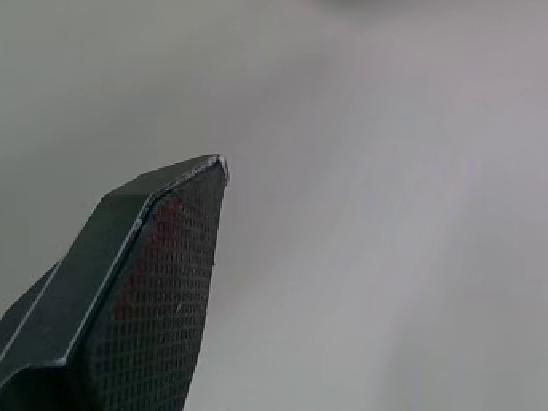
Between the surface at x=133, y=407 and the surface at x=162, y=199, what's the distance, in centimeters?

Close to 2.4 centimeters.

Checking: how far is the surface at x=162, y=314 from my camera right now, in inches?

Estimated at 3.0 inches.

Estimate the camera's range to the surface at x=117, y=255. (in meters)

0.071 meters.

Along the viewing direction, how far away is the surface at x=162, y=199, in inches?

Approximately 3.2 inches.

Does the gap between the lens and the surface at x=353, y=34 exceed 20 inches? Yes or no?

No.

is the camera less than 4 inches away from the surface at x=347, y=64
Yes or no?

No.

